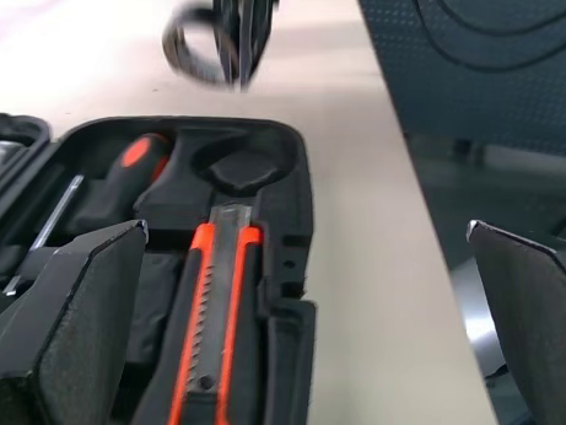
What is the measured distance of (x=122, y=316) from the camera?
0.09 meters

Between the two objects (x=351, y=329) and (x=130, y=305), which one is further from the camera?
(x=351, y=329)

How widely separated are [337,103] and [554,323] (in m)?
0.30

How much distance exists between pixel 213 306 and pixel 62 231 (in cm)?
8.6

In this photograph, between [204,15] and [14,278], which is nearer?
[14,278]

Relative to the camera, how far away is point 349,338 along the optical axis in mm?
189

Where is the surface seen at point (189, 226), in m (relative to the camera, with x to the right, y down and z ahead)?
(-0.042, 0.006, 0.218)

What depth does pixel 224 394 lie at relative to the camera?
0.477 ft

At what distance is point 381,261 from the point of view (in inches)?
8.89

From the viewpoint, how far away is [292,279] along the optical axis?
0.18m

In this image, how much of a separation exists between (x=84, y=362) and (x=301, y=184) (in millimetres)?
172

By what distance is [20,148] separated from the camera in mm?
262

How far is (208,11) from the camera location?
0.26m

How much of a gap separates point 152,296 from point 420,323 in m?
0.11

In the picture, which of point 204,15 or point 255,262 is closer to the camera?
point 255,262

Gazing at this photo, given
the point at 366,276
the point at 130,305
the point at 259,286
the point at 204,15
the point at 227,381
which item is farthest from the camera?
the point at 204,15

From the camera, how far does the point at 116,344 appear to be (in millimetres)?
83

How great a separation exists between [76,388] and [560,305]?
0.236 ft

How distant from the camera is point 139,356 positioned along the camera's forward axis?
163mm

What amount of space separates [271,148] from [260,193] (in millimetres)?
47

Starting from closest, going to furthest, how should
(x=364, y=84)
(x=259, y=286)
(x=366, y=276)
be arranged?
(x=259, y=286), (x=366, y=276), (x=364, y=84)

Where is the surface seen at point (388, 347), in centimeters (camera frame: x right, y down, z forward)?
(4.0, 5.2, 18.6)

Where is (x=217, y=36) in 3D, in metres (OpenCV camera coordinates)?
(-0.036, -0.099, 0.268)
